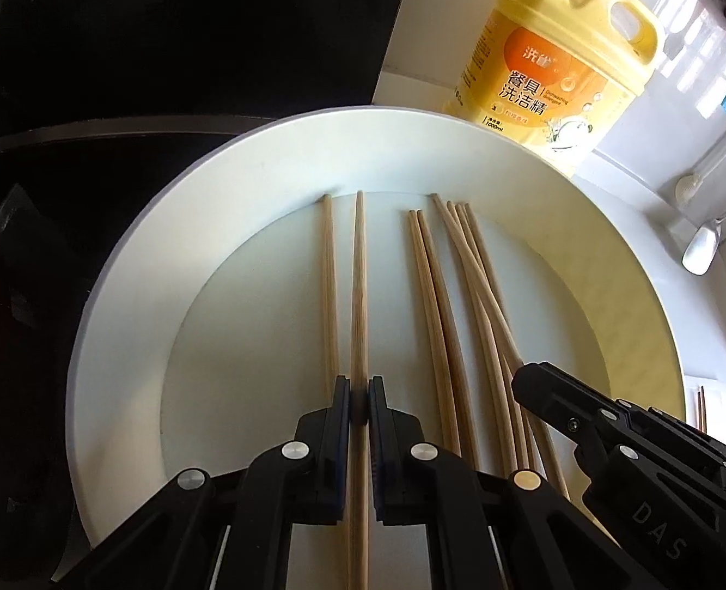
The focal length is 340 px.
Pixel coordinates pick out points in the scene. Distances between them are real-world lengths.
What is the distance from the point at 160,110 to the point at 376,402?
28.4cm

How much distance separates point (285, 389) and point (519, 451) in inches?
4.64

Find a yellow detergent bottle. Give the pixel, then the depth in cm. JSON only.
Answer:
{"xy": [549, 58], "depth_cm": 15.6}

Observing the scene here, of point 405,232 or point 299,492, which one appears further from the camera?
point 405,232

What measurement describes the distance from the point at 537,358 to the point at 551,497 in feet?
0.423

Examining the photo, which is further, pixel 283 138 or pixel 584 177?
pixel 584 177

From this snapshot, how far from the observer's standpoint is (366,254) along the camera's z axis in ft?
0.573

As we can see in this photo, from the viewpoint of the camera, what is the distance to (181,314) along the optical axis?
136mm

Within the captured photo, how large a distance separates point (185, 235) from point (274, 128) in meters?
0.058

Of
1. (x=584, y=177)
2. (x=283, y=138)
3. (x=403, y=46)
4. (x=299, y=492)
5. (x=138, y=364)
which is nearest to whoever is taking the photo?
(x=299, y=492)

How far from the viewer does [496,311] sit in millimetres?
167

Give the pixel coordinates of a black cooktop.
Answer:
(151, 36)

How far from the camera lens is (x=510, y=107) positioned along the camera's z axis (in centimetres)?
20.1

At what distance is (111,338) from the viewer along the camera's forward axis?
8.8 centimetres

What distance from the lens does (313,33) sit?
0.170 m

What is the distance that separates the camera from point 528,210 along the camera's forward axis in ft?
0.632

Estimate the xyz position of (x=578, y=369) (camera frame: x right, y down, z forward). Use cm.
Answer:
(13.7, 4.6, 17.6)

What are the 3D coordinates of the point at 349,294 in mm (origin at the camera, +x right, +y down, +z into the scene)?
(-7, 0, 162)

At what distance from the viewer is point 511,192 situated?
18.8 cm
